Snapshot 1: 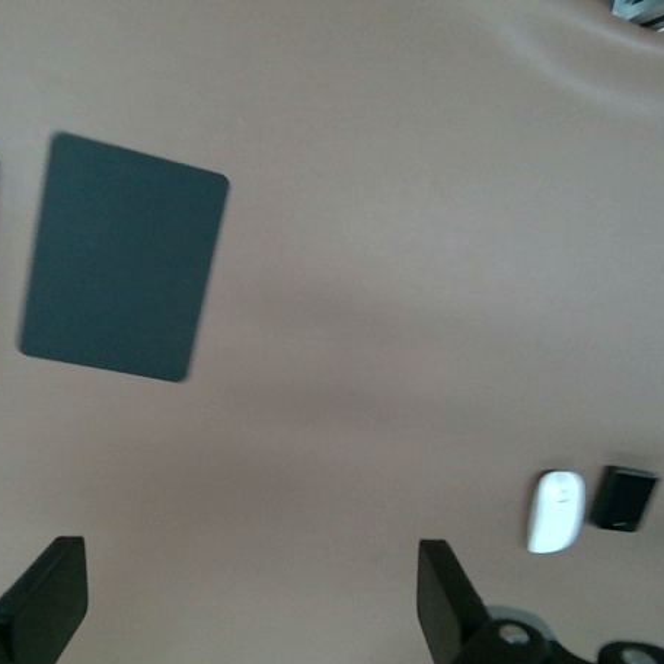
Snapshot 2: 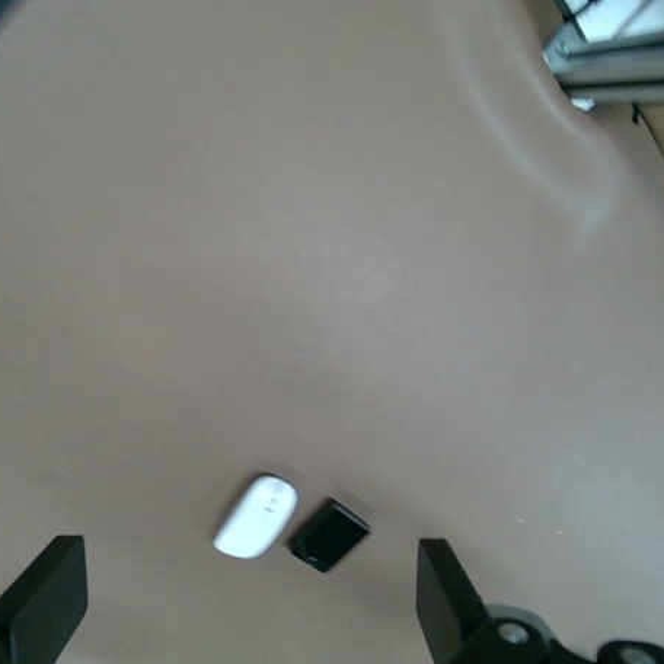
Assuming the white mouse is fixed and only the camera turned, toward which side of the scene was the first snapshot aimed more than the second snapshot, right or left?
left
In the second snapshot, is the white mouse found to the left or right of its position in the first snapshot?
left
